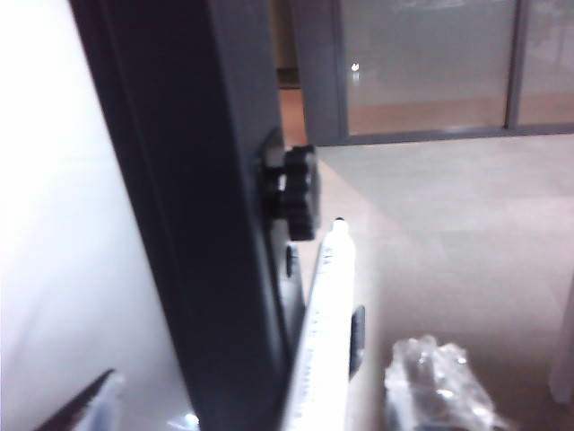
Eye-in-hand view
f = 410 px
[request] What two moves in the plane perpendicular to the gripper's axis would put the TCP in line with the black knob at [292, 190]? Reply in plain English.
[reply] Move 0.009 metres to the right and 0.039 metres up.
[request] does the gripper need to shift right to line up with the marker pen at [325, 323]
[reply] Yes.
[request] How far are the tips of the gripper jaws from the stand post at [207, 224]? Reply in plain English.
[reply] It measures 0.037 metres.
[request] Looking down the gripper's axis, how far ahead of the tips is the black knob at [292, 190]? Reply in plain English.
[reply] About 0.018 metres, forward only.
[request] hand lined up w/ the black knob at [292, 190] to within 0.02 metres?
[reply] No.
